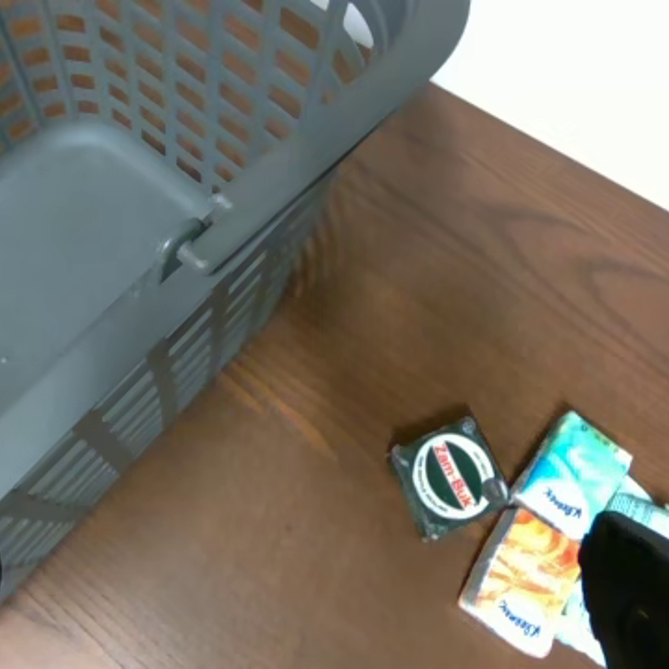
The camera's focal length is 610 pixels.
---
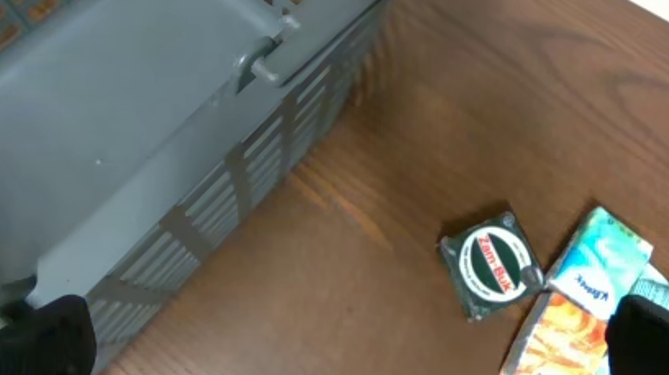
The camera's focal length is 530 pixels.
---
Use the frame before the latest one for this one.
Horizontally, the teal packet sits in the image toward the right.
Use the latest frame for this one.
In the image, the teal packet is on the right.
